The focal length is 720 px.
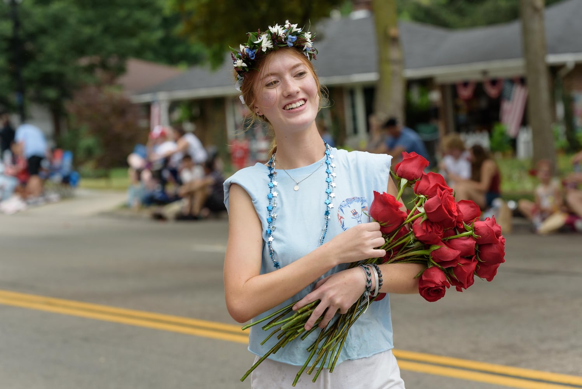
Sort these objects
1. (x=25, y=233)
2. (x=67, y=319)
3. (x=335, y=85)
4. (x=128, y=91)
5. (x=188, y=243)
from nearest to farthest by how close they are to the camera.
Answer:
(x=67, y=319)
(x=188, y=243)
(x=25, y=233)
(x=335, y=85)
(x=128, y=91)

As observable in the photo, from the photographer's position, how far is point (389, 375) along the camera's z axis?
251 centimetres

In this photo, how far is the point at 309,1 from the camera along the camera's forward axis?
19.2 metres

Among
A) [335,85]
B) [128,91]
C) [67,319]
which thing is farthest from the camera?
[128,91]

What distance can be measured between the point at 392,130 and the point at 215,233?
386 centimetres

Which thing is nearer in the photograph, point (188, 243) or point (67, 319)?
point (67, 319)

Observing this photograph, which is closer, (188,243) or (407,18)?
(188,243)

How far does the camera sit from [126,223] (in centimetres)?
1680

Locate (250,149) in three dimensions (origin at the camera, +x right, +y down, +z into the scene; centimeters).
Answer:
(-168, -184, 2973)

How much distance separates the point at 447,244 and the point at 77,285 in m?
7.64

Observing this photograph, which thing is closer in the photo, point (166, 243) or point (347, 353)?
point (347, 353)

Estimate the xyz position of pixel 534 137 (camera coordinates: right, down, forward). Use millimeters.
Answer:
(5332, -1253, 15750)

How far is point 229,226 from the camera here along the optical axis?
7.89 ft

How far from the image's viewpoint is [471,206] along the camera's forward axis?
2.43m

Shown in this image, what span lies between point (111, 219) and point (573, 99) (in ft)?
50.6

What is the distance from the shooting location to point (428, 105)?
28031 mm

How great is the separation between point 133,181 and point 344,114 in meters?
12.9

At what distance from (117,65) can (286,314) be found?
139 ft

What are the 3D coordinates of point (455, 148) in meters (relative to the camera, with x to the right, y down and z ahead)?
(3.06, -0.86, 13.39)

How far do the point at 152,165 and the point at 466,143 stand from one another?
1300 centimetres

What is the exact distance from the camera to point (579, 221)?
11711 millimetres

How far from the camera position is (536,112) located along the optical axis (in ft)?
51.5

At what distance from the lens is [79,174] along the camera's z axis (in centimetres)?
3095
